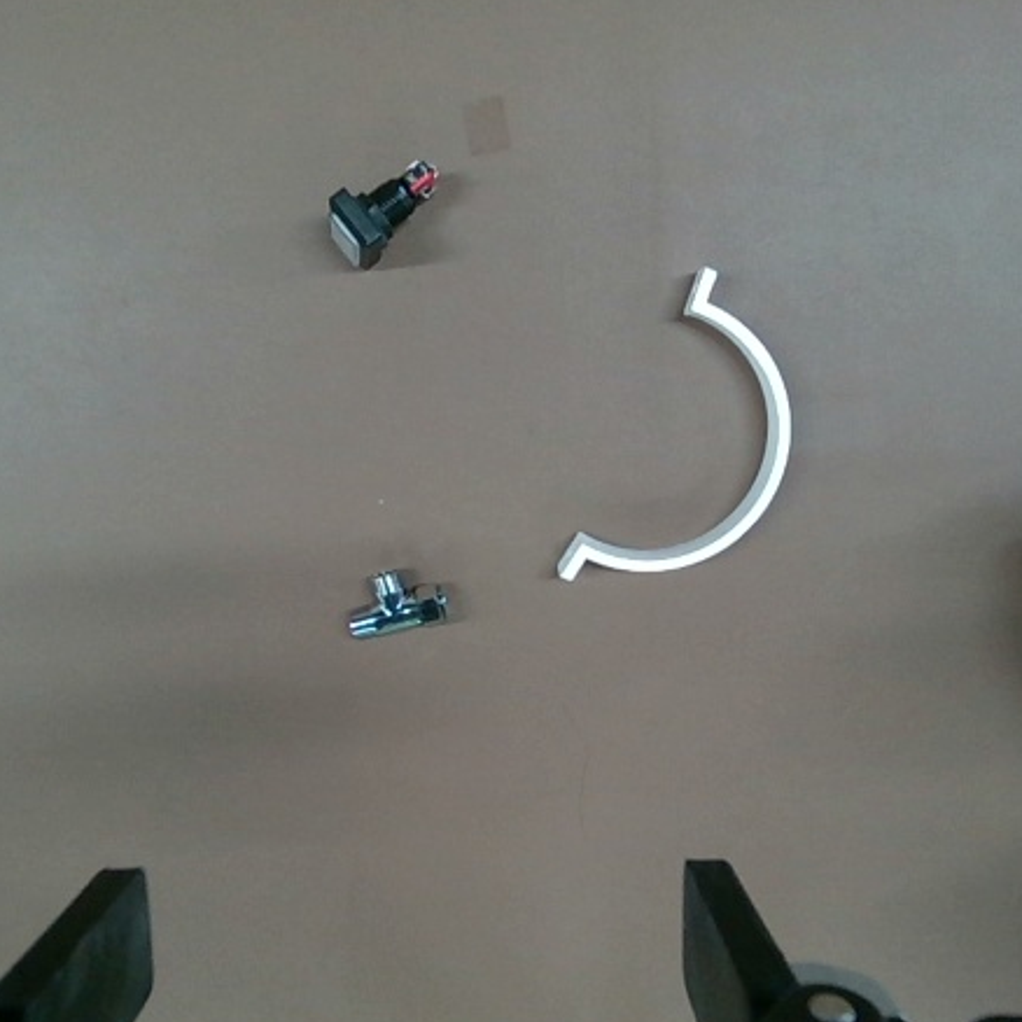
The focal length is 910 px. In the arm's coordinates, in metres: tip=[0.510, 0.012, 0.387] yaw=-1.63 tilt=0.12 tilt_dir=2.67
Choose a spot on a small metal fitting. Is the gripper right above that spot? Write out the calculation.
Small metal fitting: at (400, 605)
Spot straight below the gripper: (492, 518)
Gap right in the image: about -0.056 m
Gap up in the image: about -0.048 m
Image right, in the arm's axes = (cos(yaw), sin(yaw)) = (cos(-1.63), sin(-1.63)) = (-0.059, -0.998)
Image up, in the arm's axes = (-sin(yaw), cos(yaw)) = (0.998, -0.059)
Move = gap right * image right + gap up * image up = -0.056 * (-0.059, -0.998) + (-0.048) * (0.998, -0.059) = (-0.045, 0.059) m
Goal = tip + move = (0.510, 0.012) + (-0.045, 0.059) = (0.465, 0.071) m
Length of the move = sqrt((-0.045)^2 + 0.059^2) = 0.074 m
Lined up (within 0.02 m)? 0.074 >= 0.02, so no
